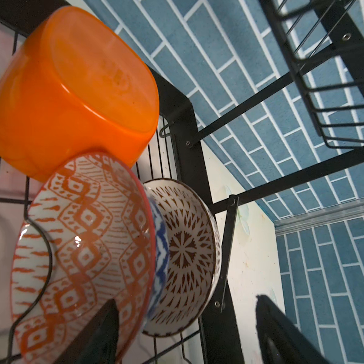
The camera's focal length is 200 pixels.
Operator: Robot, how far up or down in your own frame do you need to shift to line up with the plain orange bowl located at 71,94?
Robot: 8.1 cm up
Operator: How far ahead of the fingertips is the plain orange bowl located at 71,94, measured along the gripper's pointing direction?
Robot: 6.3 cm
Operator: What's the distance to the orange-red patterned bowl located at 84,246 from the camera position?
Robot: 15.3 cm
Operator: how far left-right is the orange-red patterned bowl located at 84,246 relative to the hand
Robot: 7.4 cm to the left
